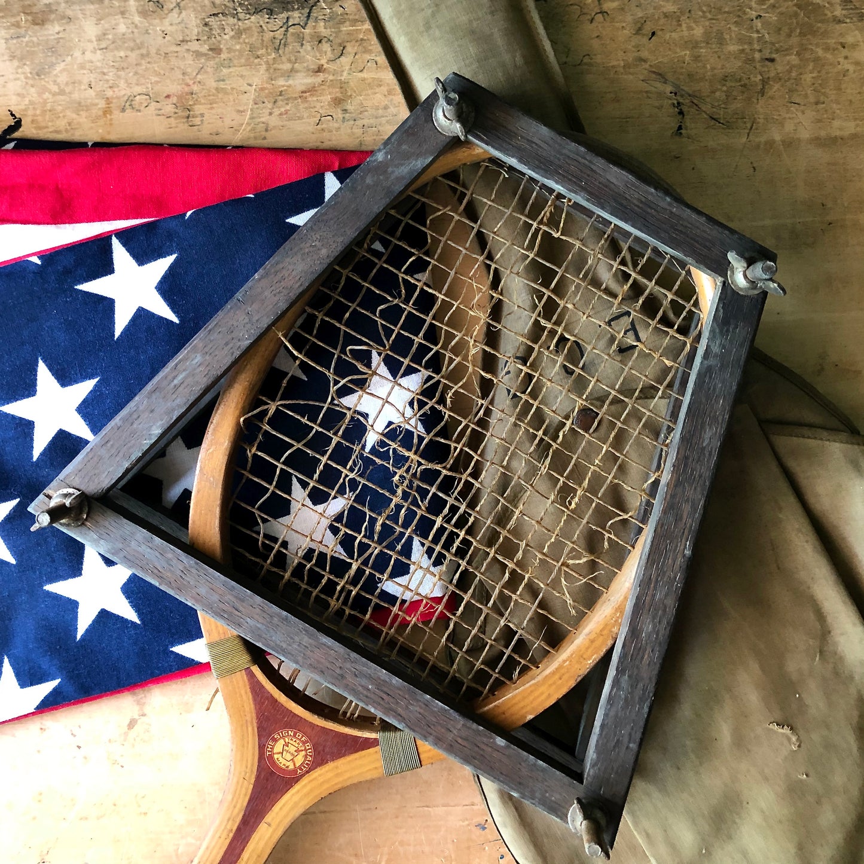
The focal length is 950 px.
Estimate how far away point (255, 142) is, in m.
0.572
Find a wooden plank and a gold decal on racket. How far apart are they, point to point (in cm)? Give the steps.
Wooden plank: at (329, 656), depth ≈ 46.6 cm
Gold decal on racket: at (289, 753), depth ≈ 51.0 cm
Offset in the image plane ≈ 6.7 cm
Depth offset = 51.0 - 46.6 = 4.4 cm
Straight-line distance = √(offset in the image plane² + depth offset²) = √(6.7² + 4.4²) = 8.0 cm
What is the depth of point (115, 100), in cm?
56.8
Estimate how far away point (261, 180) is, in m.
0.563
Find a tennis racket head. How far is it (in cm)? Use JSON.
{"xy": [462, 436], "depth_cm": 54.5}
